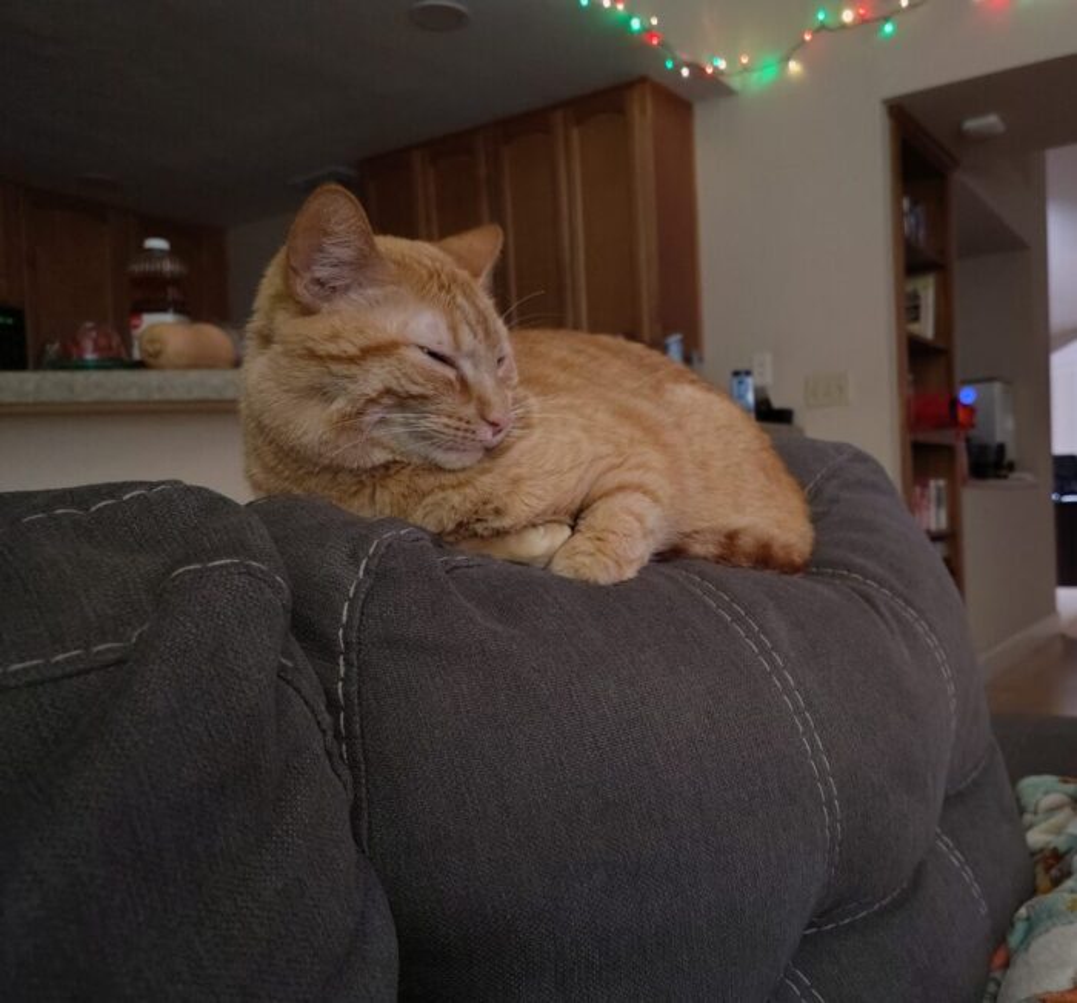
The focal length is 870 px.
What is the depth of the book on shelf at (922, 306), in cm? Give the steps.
Edges: (922, 274), (922, 338)
True size ≈ 28.1 cm
Size in pixels = 338 - 274 = 64 px
Distance = focal length × true size / size in pixels = 870 × 28.1 / 64 = 382.0 cm
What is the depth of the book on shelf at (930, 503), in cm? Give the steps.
Edges: (931, 478), (931, 534)
True size ≈ 23.9 cm
Size in pixels = 534 - 478 = 56 px
Distance = focal length × true size / size in pixels = 870 × 23.9 / 56 = 371.3 cm
